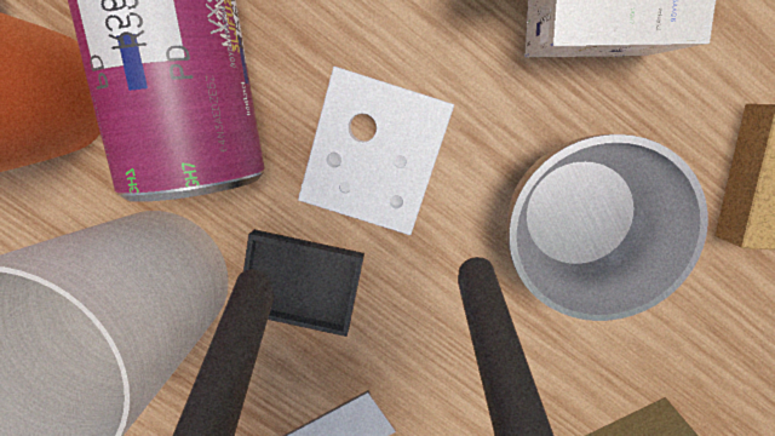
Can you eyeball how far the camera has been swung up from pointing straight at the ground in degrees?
14

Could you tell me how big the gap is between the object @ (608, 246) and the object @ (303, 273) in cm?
8.5

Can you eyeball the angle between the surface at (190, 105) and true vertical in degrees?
57

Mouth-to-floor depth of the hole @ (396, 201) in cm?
0.9

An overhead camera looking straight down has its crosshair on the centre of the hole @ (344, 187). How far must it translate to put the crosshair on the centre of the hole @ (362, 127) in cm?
3.5

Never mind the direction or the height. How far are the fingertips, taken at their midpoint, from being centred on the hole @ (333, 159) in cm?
4.0

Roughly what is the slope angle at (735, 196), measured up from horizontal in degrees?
90

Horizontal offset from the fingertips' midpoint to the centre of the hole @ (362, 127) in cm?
4.7

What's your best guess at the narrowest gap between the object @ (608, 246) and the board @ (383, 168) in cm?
4.6

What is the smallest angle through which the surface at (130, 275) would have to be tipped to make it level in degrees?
88

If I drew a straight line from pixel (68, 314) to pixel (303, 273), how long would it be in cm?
13.8

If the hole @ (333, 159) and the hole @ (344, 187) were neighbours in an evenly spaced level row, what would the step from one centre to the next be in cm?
1.7

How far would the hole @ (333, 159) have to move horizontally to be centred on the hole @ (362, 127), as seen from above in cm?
2.4

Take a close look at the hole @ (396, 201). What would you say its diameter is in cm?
0.8

